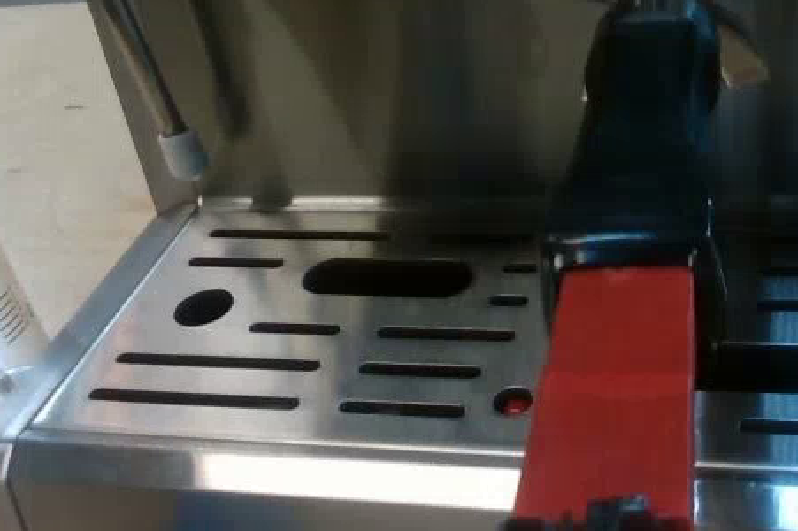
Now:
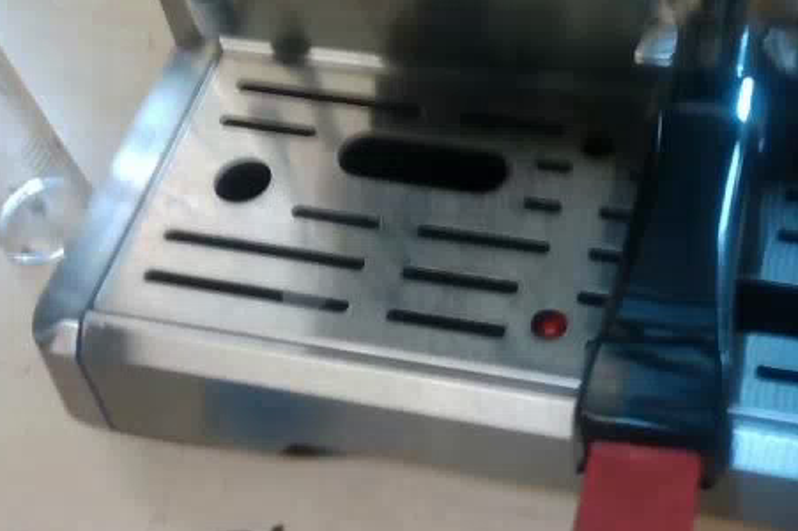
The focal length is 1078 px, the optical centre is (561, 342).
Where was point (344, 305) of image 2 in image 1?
[294, 402]
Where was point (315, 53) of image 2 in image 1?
[295, 204]
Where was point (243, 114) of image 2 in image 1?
[212, 255]
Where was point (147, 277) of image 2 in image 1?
[93, 395]
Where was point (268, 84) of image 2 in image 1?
[241, 230]
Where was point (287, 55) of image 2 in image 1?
[266, 206]
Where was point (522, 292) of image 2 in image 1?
[485, 376]
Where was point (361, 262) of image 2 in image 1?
[317, 364]
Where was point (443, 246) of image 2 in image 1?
[403, 344]
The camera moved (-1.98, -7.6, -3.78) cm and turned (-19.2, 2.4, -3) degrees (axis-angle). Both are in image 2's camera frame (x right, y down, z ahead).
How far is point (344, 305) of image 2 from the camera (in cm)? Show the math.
Same point in image 1: (294, 402)
Lens distortion: small
Without the rotation = (294, 402) rotated by (19.2, -2.4, 3) degrees = (240, 15)
Parallax in y = 15 - 305 = -290 px
Pixels from centre = 15 - 342 = -327 px
Depth = (focal length * move down - pixels from centre * move ahead) / parallax = (1078 * (-7.6) - (-327) * (-3.78)) / (-290) = (-8192.8 - 1236.06) / (-290) = -9428.86 / (-290) = 32.5 cm
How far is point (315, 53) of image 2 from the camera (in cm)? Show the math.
Same point in image 1: (295, 204)
Lens distortion: small
Without the rotation = (295, 204) rotated by (19.2, -2.4, 3) degrees = (232, -217)
Parallax in y = -217 - 53 = -270 px
Pixels from centre = -217 - 342 = -559 px
Depth = (focal length * move down - pixels from centre * move ahead) / parallax = (1078 * (-7.6) - (-559) * (-3.78)) / (-270) = (-8192.8 - 2113.02) / (-270) = -10305.82 / (-270) = 38.2 cm
